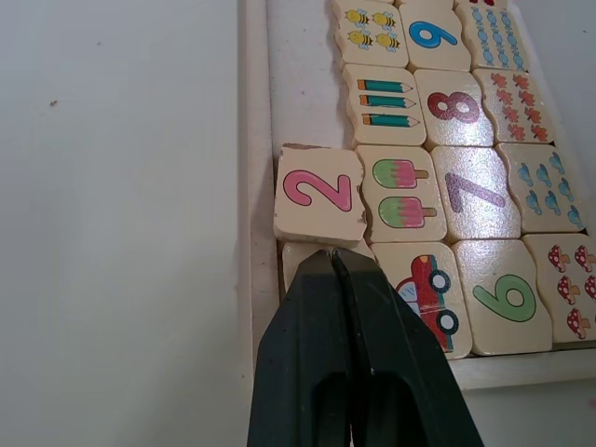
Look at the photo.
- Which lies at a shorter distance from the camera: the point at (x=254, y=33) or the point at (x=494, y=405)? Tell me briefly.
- The point at (x=494, y=405), by the look of it.
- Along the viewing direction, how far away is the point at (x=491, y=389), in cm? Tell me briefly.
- Close to 10.7 cm.
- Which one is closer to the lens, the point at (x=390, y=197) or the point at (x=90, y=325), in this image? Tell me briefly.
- The point at (x=90, y=325) sits closer.
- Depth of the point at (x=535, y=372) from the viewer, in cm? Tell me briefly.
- That's 10.9 cm.
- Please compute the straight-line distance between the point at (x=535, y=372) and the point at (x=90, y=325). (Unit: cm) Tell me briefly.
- I'd say 12.9 cm.
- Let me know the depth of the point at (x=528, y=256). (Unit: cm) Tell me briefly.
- About 12.1 cm from the camera.
